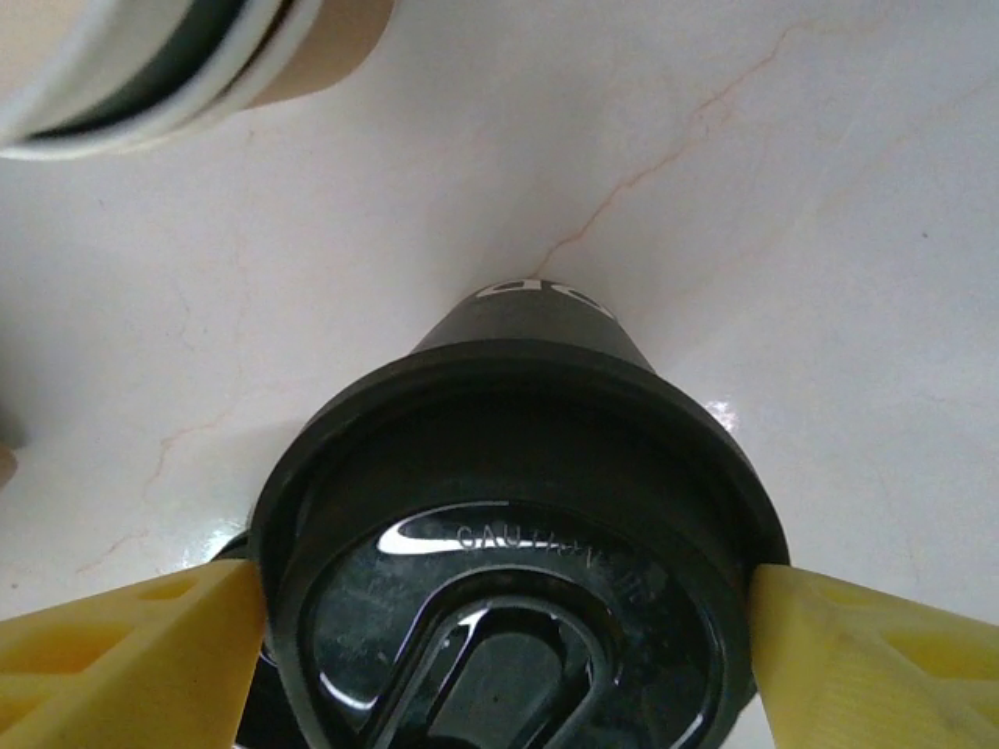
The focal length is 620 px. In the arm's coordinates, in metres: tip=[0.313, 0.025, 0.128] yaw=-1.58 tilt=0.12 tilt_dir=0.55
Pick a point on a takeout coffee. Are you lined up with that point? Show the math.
Takeout coffee: at (515, 468)
Going straight down, the gripper lands at: (505, 593)
Gap right in the image: about 0.002 m
Gap up in the image: about 0.029 m
Image right, in the arm's axes = (cos(yaw), sin(yaw)) = (cos(-1.58), sin(-1.58)) = (-0.009, -1.000)
Image up, in the arm's axes = (-sin(yaw), cos(yaw)) = (1.000, -0.009)
Move = gap right * image right + gap up * image up = 0.002 * (-0.009, -1.000) + 0.029 * (1.000, -0.009) = (0.029, -0.002) m
New position = tip + move = (0.313, 0.025) + (0.029, -0.002) = (0.342, 0.023) m
Distance to move = sqrt(0.029^2 + (-0.002)^2) = 0.029 m
Lined up (within 0.02 m)? 0.029 >= 0.02, so no
